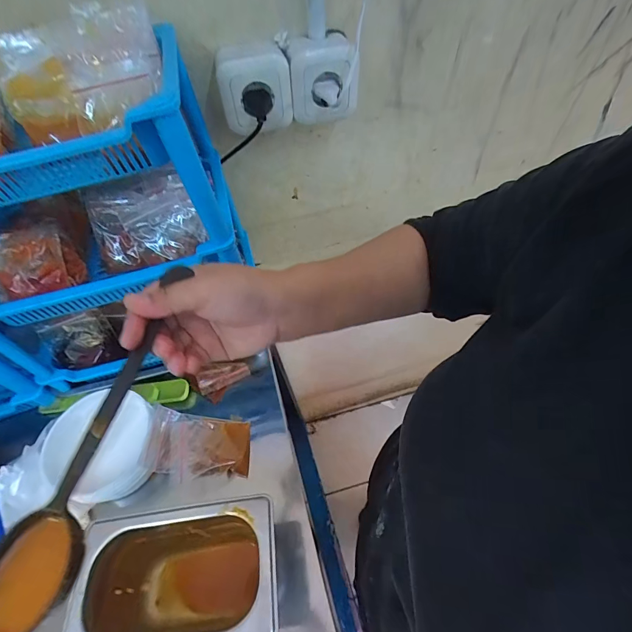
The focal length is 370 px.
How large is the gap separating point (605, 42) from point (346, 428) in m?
1.181

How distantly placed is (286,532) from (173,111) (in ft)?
1.652

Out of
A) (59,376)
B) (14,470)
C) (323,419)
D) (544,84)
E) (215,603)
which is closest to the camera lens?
(215,603)

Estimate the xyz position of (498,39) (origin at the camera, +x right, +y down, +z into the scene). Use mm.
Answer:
(243, -369, 498)

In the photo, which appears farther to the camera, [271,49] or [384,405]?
[384,405]

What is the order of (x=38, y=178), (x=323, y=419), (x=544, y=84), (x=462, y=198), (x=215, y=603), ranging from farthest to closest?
(x=323, y=419), (x=462, y=198), (x=544, y=84), (x=215, y=603), (x=38, y=178)

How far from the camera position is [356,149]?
21.24 inches

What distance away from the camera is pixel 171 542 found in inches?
16.14

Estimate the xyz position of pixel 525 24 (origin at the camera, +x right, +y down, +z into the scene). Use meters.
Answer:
(0.284, -0.395, 0.505)

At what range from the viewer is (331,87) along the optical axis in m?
0.432

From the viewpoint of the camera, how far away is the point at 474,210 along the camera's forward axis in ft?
1.041

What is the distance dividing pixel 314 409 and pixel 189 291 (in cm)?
104.9

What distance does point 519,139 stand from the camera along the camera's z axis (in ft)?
2.115

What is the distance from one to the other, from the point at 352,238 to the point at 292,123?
268 mm

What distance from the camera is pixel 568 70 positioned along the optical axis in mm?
579

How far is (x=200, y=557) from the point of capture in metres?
0.408

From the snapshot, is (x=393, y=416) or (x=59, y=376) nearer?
(x=59, y=376)

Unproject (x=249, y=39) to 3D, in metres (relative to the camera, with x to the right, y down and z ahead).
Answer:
(-0.074, -0.309, 0.416)

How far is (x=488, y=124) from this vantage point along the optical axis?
25.15 inches

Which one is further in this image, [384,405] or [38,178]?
[384,405]

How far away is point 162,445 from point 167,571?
0.131 meters

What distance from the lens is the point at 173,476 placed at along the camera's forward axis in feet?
1.476

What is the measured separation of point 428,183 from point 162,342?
1.862 feet
